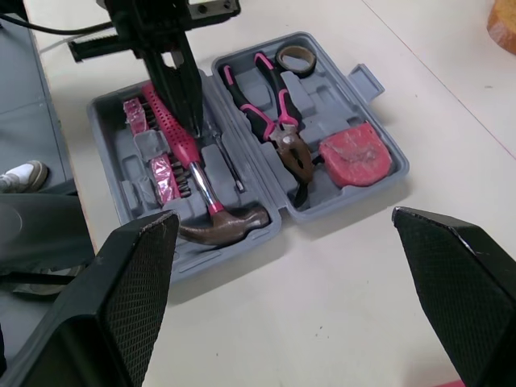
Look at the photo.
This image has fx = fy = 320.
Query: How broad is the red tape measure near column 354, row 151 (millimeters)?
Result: I'd put it at 58 mm.
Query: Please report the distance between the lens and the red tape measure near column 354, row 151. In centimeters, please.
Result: 28.3 cm or so.
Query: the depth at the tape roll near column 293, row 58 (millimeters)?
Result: About 346 mm from the camera.
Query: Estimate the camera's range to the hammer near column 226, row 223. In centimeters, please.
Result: Looks like 25.5 cm.
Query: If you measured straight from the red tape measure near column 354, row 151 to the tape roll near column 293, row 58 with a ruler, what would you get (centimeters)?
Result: Roughly 13.7 cm.
